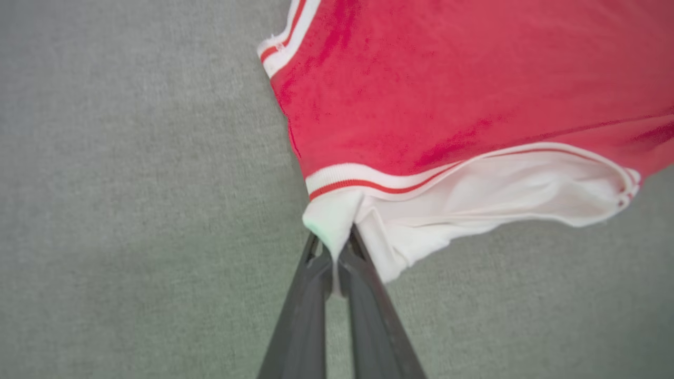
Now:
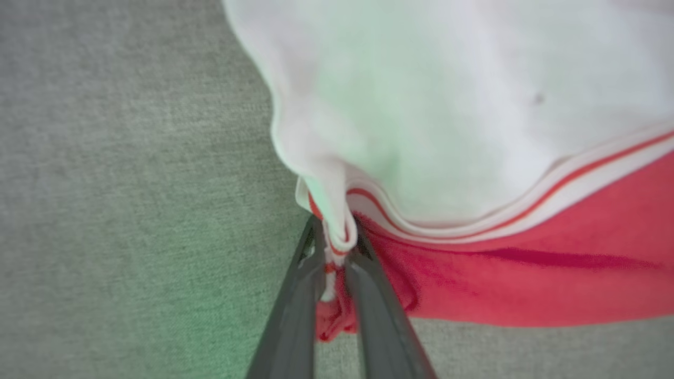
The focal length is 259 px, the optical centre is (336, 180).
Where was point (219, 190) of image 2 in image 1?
[280, 162]
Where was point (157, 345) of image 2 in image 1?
[235, 266]
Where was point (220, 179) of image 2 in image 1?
[280, 156]
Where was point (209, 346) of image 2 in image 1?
[270, 262]
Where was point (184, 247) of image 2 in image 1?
[259, 195]
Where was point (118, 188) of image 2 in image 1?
[224, 165]
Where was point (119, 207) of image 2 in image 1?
[223, 176]
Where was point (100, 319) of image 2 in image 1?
[198, 251]
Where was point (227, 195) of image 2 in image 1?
[284, 164]
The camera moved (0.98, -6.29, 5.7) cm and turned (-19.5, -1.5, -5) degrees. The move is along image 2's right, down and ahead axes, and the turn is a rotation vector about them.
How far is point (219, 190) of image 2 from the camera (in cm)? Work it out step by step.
Same point in image 1: (280, 162)
Lens distortion: small
Corrected for the turn = (280, 162) rotated by (19.5, 1.5, 5) degrees = (288, 63)
Disparity in y = 63 - 190 = -127 px
Pixels from centre = 63 - 180 = -117 px
Depth = (focal length * move down - pixels from centre * move ahead) / disparity = (259 * (-6.29) - (-117) * 5.7) / (-127) = (-1629.11 - (-666.9)) / (-127) = -962.21 / (-127) = 7.6 cm
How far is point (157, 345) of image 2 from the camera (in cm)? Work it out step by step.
Same point in image 1: (235, 266)
Lens distortion: too large to triangulate
Depth ≈ 8.4 cm
